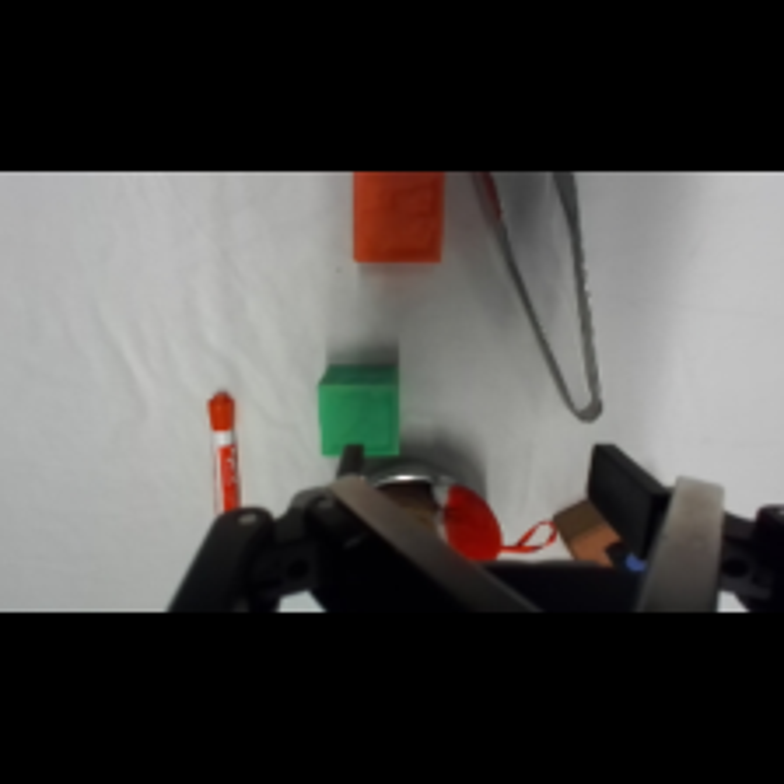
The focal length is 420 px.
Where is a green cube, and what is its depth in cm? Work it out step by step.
Pixel: (358, 407)
Opposite edges: (320, 411), (397, 411)
Apparent size = 397 − 320 = 77 px
Physical size ≈ 5.4 cm
Depth = focal length × physical size ÷ apparent size = 420 × 5.4 ÷ 77 = 29.5 cm
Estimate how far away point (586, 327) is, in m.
0.331
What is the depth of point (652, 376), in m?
0.343
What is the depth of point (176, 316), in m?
0.330
